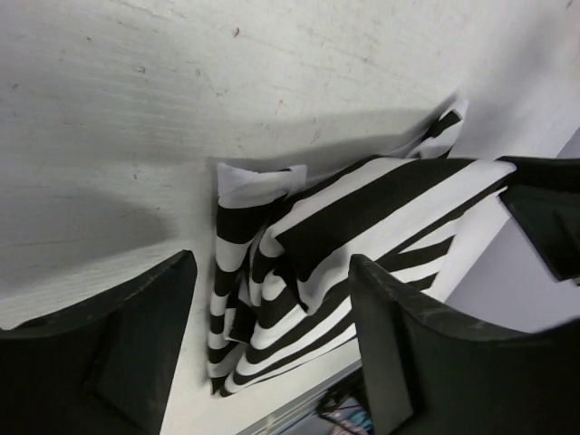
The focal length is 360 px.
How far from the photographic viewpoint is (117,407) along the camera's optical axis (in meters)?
0.081

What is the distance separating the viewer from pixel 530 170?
259 millimetres

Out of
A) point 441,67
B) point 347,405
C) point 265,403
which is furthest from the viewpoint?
point 347,405

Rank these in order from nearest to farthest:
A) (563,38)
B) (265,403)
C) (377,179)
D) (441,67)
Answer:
(377,179) → (441,67) → (563,38) → (265,403)

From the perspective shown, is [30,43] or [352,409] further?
[352,409]

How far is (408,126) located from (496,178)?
0.062 metres

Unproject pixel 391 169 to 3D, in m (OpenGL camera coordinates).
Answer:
(0.058, 0.028, -0.189)

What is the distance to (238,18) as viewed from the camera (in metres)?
0.117

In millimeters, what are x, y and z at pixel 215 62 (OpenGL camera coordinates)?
(-23, 54, -121)

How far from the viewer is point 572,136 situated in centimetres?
59.0

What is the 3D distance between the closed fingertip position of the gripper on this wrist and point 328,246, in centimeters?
2.6

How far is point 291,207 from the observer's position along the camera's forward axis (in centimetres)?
17.0

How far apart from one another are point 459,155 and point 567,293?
51.5cm

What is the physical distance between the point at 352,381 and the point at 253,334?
0.496 metres

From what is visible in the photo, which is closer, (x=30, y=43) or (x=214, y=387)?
(x=30, y=43)

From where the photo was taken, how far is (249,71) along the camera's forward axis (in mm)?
131

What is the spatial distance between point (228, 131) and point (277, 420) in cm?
45.9

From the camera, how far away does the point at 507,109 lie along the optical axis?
31.7 cm

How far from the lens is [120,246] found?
142 mm

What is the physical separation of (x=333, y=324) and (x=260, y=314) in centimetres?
7.3

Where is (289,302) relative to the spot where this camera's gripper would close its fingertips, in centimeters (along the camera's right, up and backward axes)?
(0.9, -2.4, -3.1)

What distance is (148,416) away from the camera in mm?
99

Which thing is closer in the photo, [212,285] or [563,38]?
[212,285]

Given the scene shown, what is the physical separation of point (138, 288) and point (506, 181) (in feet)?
0.879

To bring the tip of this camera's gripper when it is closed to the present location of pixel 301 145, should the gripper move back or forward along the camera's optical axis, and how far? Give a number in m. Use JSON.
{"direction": "forward", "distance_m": 0.024}

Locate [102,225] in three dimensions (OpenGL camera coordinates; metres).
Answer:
(-0.067, -0.002, -0.131)

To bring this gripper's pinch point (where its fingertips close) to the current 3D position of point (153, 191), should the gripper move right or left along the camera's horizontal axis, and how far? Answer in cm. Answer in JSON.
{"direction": "left", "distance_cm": 4.5}
